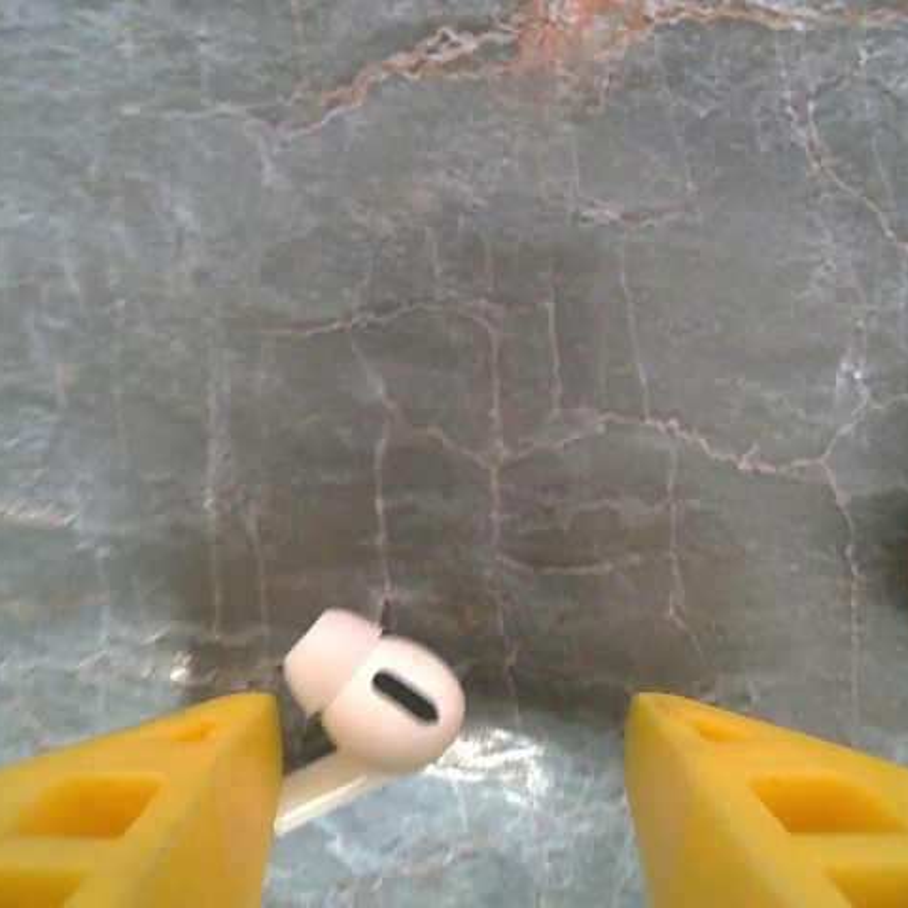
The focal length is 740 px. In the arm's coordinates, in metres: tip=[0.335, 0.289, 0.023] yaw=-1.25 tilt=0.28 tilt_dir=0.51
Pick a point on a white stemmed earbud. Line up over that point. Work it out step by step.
White stemmed earbud: at (386, 695)
Spot straight below the gripper: (453, 725)
Error right in the image: about -0.009 m
Error up in the image: about 0.006 m
Image right, in the arm's axes = (cos(yaw), sin(yaw)) = (cos(-1.25), sin(-1.25)) = (0.315, -0.949)
Image up, in the arm's axes = (-sin(yaw), cos(yaw)) = (0.949, 0.315)
Move = error right * image right + error up * image up = -0.009 * (0.315, -0.949) + 0.006 * (0.949, 0.315) = (0.003, 0.010) m
New position = tip + move = (0.335, 0.289) + (0.003, 0.010) = (0.338, 0.299) m
Distance to move = sqrt(0.003^2 + 0.010^2) = 0.010 m
Lined up before the move (within 0.02 m)? 0.010 < 0.02, so yes
